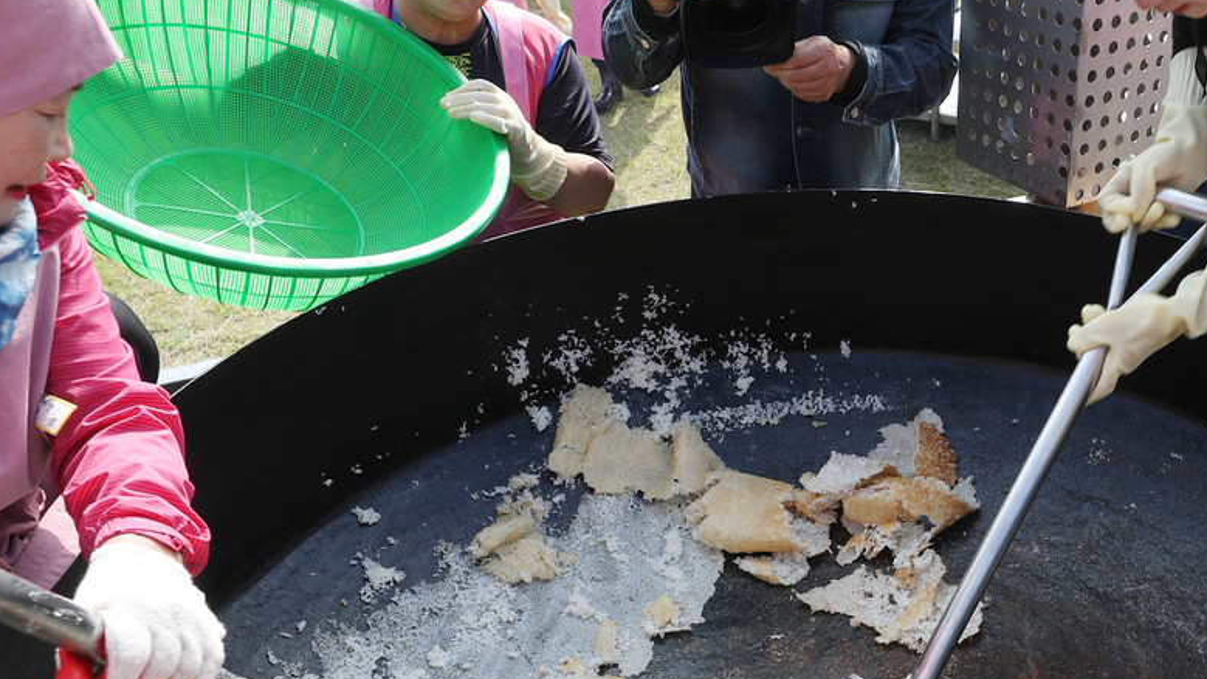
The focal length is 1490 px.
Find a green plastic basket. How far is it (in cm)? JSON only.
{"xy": [268, 137], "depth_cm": 187.5}
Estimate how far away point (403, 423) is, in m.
1.712
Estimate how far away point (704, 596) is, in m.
1.623
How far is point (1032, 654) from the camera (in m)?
1.559
